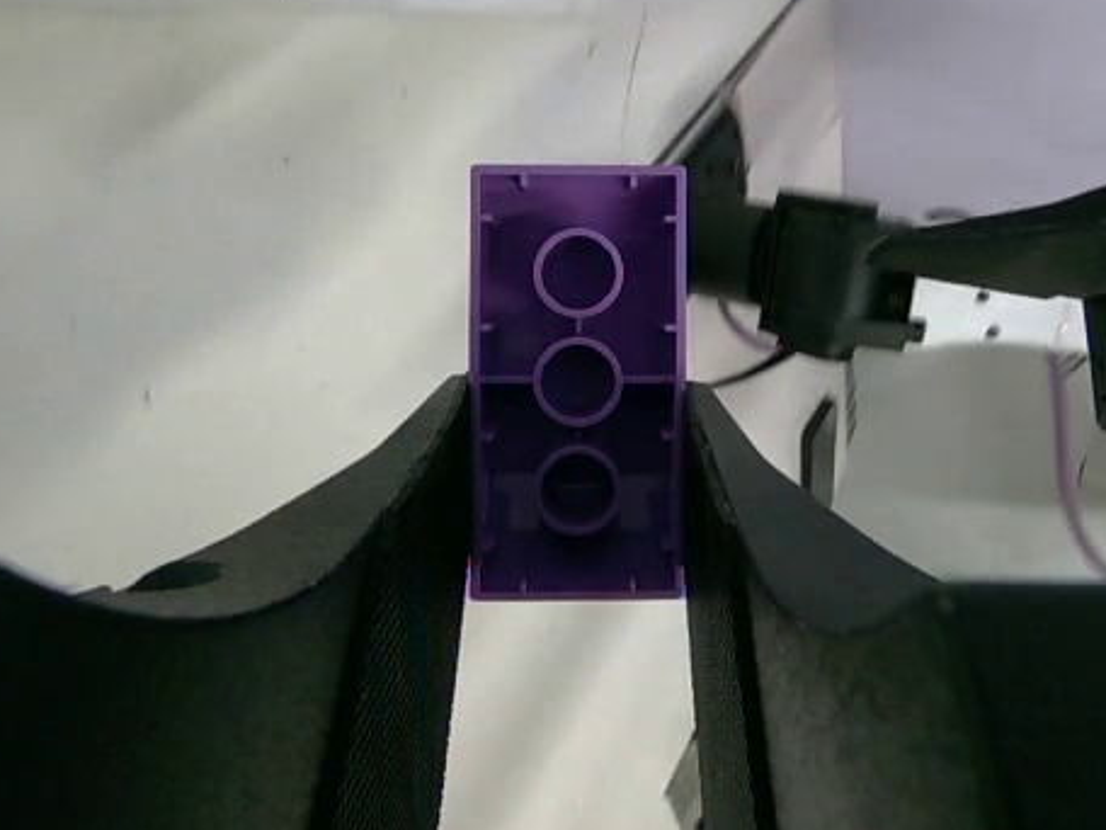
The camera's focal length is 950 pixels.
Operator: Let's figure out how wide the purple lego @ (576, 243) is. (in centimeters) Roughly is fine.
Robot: Around 3 cm.
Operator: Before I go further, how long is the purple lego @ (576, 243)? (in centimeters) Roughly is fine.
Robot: Around 6 cm.
